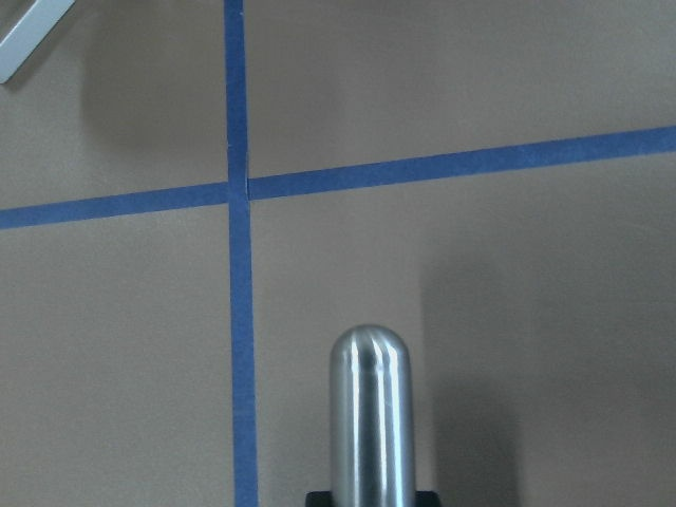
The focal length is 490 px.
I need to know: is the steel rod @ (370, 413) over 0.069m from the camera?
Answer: Yes.
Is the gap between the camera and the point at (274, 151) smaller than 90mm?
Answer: No.
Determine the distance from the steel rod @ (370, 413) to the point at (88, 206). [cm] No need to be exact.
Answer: I'd say 16cm.
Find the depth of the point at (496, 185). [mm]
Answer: Roughly 190mm from the viewpoint.
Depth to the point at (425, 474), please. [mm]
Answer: The point at (425, 474) sits about 179mm away.
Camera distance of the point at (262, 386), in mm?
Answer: Close to 198mm.
